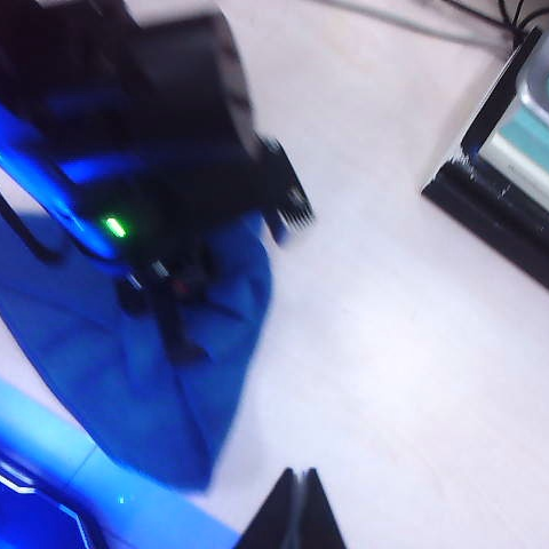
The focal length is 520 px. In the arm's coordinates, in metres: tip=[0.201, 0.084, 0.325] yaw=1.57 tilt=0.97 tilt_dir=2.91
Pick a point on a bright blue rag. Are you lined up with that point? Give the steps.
Bright blue rag: pixel (159, 416)
Where the gripper would land if lowered straight down: (200, 479)
Offset right in the image ≈ -0.032 m
Offset up in the image ≈ 0.039 m
Image right, in the arm's axes = (cos(yaw), sin(yaw)) = (cos(1.57), sin(1.57)) = (0.001, 1.000)
Image up, in the arm's axes = (-sin(yaw), cos(yaw)) = (-1.000, 0.001)
Move = offset right · image right + offset up · image up = -0.032 · (0.001, 1.000) + 0.039 · (-1.000, 0.001) = (-0.039, -0.032) m
New position = tip + move = (0.201, 0.084) + (-0.039, -0.032) = (0.162, 0.052) m
Distance to move = √((-0.039)² + (-0.032)²) = 0.050 m
Lined up (within 0.02 m)? 0.050 ≥ 0.02, so no
